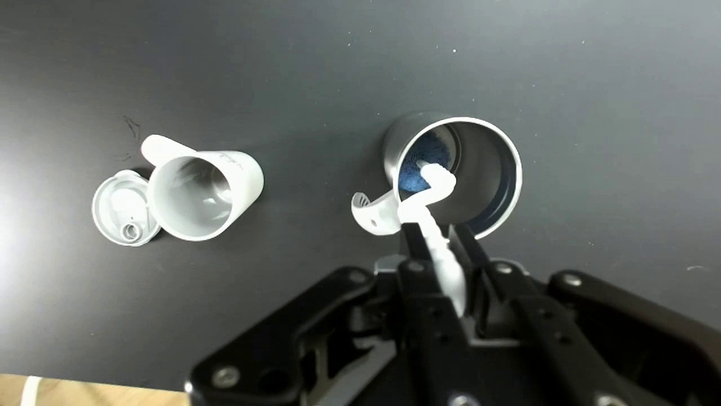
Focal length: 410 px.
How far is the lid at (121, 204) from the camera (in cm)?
50.0
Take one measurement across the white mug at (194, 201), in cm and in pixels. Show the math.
Actual span ≈ 8.8 cm
Edges: (187, 239), (205, 151)
Span in the image = √((205 − 187)² + (239 − 151)²) = 90 px
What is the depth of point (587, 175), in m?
0.503
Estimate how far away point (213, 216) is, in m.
0.470
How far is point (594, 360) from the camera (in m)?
0.080
